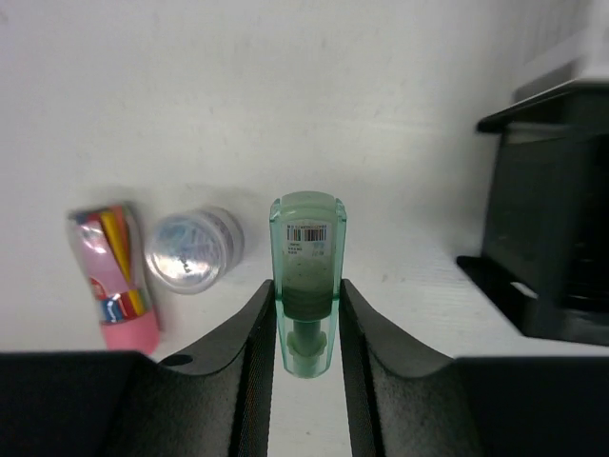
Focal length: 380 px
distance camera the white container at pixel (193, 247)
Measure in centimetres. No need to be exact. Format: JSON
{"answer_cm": 26}
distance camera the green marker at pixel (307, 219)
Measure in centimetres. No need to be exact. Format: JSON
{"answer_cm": 13}
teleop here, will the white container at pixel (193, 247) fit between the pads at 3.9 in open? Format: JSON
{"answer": true}
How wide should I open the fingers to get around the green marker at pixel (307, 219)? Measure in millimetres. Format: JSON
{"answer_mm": 24}
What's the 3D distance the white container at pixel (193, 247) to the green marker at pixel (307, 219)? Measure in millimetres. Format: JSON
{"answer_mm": 162}
